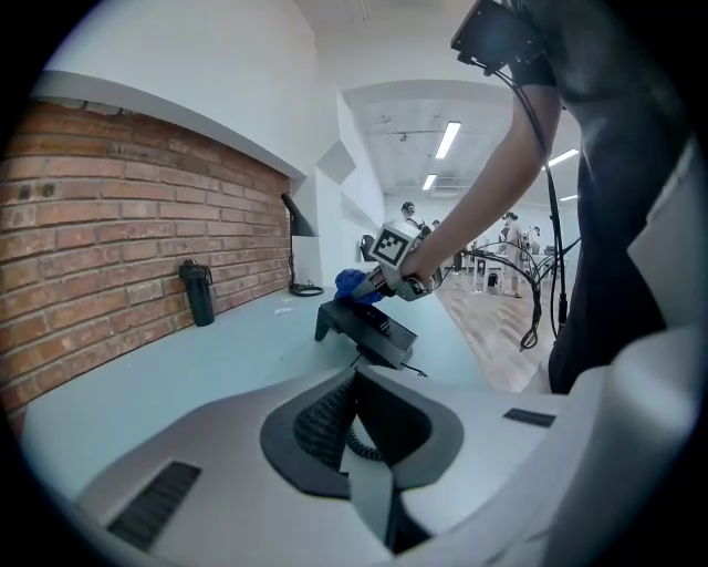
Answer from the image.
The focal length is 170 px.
viewer distance to pixel column 279, row 197 ... 34 inches.
depth reading for pixel column 497, row 210 ... 8 inches.
pixel column 430, row 176-pixel column 458, row 244 closer to camera ... Pixel column 458, row 244.
pixel column 446, row 193 or pixel column 251, row 245 in front ... Pixel column 251, row 245.
pixel column 302, row 254 z distance from camera ... 40 inches.
